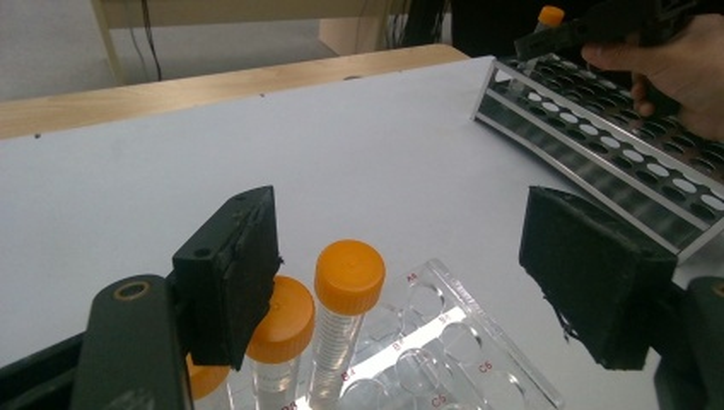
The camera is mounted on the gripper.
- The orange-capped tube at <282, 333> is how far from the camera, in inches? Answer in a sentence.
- From the viewpoint of this photo, the orange-capped tube at <282, 333> is 3.3 inches away.
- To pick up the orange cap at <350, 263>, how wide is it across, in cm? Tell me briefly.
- For the orange cap at <350, 263>, the width is 1.9 centimeters.
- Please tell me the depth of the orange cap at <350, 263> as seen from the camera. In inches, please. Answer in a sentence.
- In camera coordinates, the orange cap at <350, 263> has a depth of 4.4 inches.
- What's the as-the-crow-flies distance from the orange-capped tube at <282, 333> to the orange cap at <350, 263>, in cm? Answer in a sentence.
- The vector from the orange-capped tube at <282, 333> to the orange cap at <350, 263> has a length of 3.2 centimeters.
